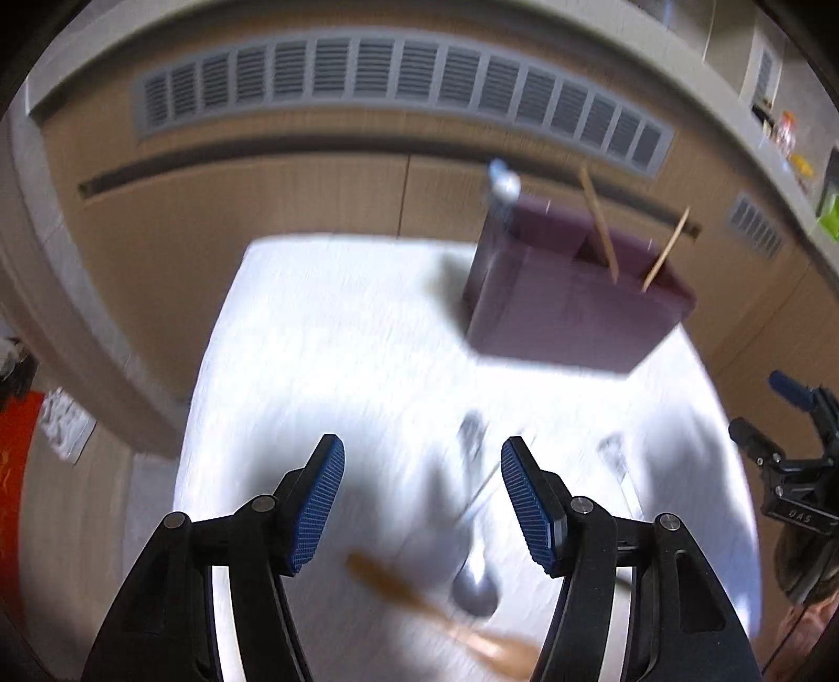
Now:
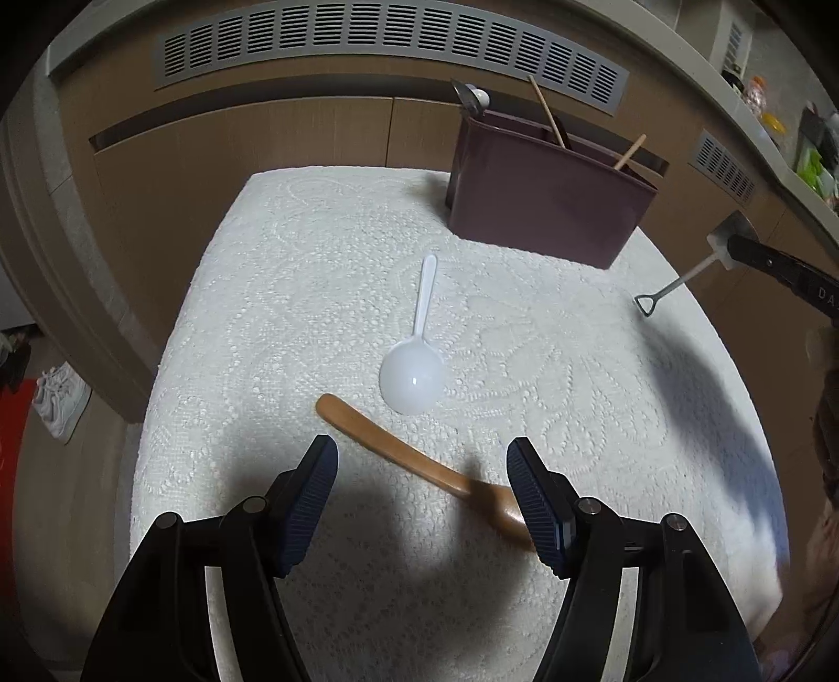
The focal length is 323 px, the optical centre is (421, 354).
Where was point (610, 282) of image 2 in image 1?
[627, 400]
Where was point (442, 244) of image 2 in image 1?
[458, 370]
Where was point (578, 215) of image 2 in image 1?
[608, 337]
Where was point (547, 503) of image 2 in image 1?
on the gripper
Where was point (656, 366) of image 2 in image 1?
[659, 496]
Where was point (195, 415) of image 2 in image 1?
hidden
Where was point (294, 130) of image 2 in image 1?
[295, 194]
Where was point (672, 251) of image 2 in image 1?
[692, 312]
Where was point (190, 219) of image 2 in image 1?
[189, 277]
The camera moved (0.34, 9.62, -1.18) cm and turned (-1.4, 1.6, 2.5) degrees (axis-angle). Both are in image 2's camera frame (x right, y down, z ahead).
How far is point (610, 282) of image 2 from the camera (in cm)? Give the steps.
In image 1: (627, 400)
Lens distortion: too large to triangulate
Depth by eye ≈ 27.7 cm
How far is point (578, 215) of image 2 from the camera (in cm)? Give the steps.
In image 1: (608, 337)
Lens distortion: too large to triangulate
Depth by eye ≈ 24.0 cm
